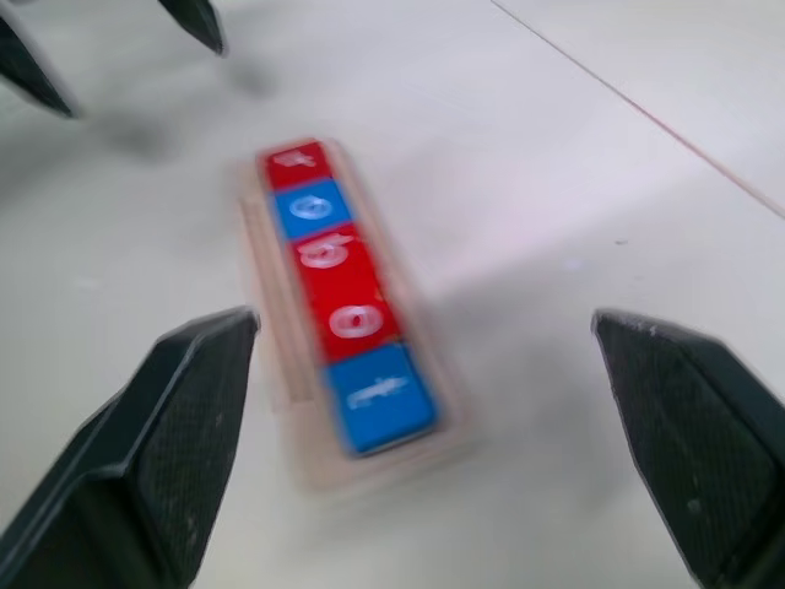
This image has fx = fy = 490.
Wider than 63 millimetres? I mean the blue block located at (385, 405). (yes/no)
no

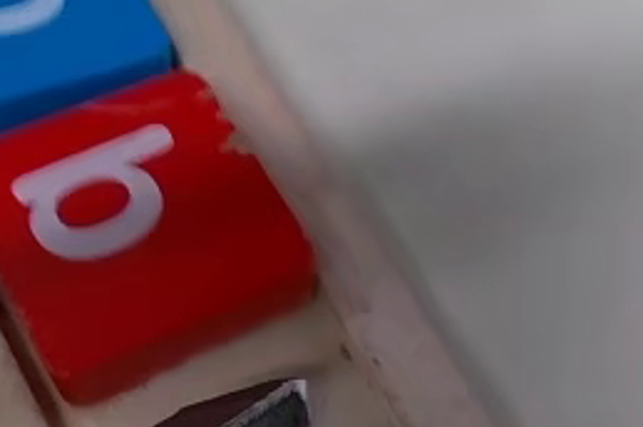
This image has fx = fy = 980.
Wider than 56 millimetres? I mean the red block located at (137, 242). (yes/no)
no

